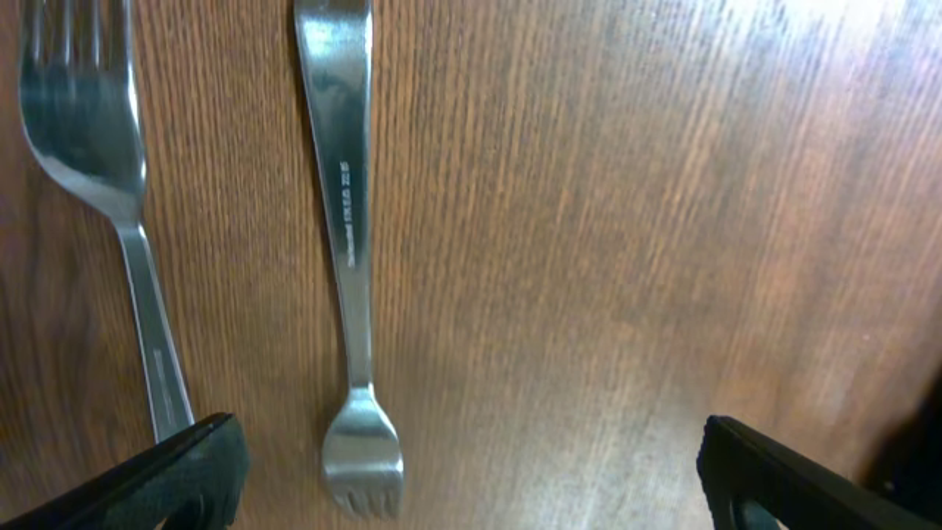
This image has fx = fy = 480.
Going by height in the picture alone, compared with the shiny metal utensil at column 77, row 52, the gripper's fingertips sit lower.
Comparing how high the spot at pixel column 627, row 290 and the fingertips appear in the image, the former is higher.
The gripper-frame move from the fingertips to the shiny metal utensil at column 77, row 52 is 101 mm to the left, 70 mm up and 62 mm forward.
